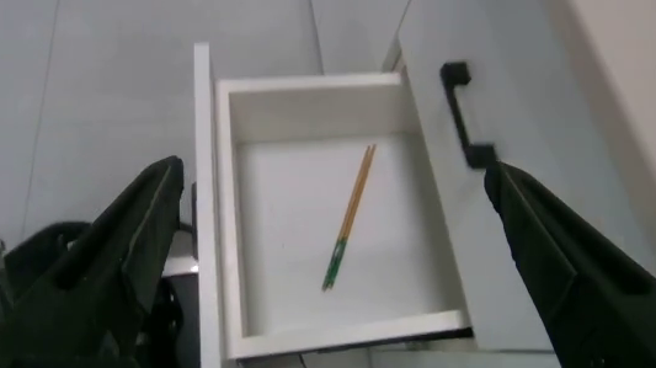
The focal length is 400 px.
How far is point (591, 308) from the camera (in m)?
0.08
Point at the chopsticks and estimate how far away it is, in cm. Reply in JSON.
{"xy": [348, 212], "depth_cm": 58.1}
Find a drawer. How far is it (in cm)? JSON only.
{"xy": [283, 267], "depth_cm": 54.7}
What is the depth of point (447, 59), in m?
0.37
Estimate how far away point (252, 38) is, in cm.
115.2
